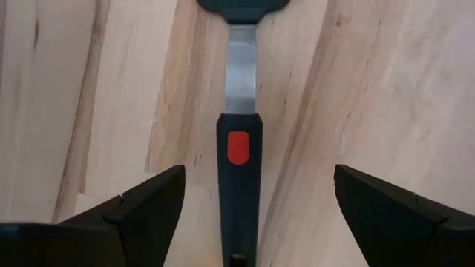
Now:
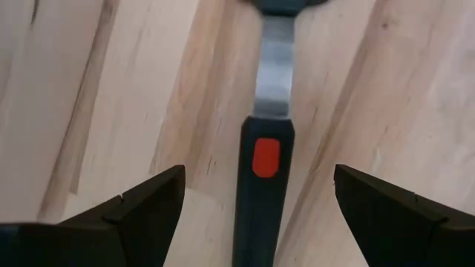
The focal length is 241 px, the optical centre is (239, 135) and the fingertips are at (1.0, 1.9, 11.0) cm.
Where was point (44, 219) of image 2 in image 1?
[59, 217]
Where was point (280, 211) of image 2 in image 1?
[258, 193]
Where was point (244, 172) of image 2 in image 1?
[222, 162]
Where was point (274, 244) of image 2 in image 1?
[256, 224]
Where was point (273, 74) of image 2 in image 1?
[239, 76]
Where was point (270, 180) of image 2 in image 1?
[244, 166]
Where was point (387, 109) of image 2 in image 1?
[348, 97]
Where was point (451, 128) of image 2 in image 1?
[406, 110]
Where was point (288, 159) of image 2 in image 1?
[260, 148]
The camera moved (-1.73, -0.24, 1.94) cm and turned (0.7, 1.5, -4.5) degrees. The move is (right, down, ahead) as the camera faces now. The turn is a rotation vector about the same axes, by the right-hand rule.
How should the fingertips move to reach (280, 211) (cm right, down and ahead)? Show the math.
Same point in image 1: (258, 193)
Lens distortion: small
Corrected for the turn = (258, 193) rotated by (-0.7, -1.5, 4.5) degrees = (247, 197)
Shift in x = 247 - 280 = -33 px
Pixels from centre = 247 - 239 = 8 px
Depth = (focal length · move right - pixels from centre · move ahead) / shift = (241 · (-1.73) - 8 · 1.94) / (-33) = (-416.93 - 15.52) / (-33) = -432.45 / (-33) = 13.1 cm
Right of the camera = (x - centre x) · depth / focal length = (280 - 239) · 13.1 / 241 = 2.2 cm
Down from the camera = (y - centre y) · depth / focal length = (211 - 135) · 13.1 / 241 = 4.1 cm
From the fingertips = (right, down, depth) - fingertips = (2.2, 4.1, 13.1) - (1.0, 1.9, 11.0) = (1.2, 2.2, 2.1) cm
Between the fingers? no
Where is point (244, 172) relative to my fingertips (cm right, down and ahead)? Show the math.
Same point in image 1: (222, 162)
Lens distortion: small
Corrected for the turn = (222, 162) rotated by (-0.7, -1.5, 4.5) degrees = (213, 163)
Shift in x = 213 - 244 = -31 px
Pixels from centre = 213 - 239 = -26 px
Depth = (focal length · move right - pixels from centre · move ahead) / shift = (241 · (-1.73) - (-26) · 1.94) / (-31) = (-416.93 - (-50.44)) / (-31) = -366.49 / (-31) = 11.8 cm
Right of the camera = (x - centre x) · depth / focal length = (244 - 239) · 11.8 / 241 = 0.2 cm
Down from the camera = (y - centre y) · depth / focal length = (172 - 135) · 11.8 / 241 = 1.8 cm
From the fingertips = (right, down, depth) - fingertips = (0.2, 1.8, 11.8) - (1.0, 1.9, 11.0) = (-0.8, -0.1, 0.8) cm
Between the fingers? maybe
